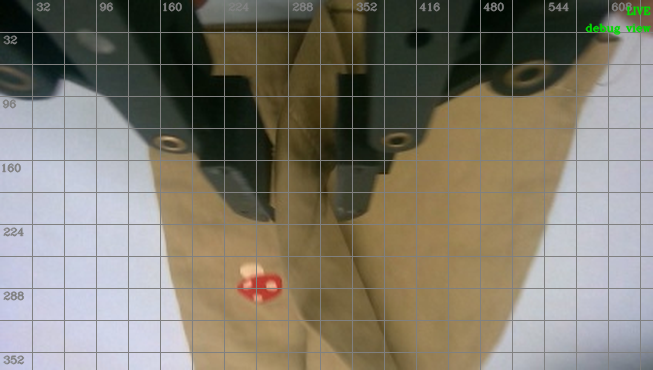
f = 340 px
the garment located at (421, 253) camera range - 156 mm
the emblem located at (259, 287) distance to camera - 168 mm
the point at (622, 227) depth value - 155 mm
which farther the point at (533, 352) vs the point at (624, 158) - The point at (533, 352)
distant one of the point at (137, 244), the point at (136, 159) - The point at (137, 244)
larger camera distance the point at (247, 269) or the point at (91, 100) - The point at (247, 269)
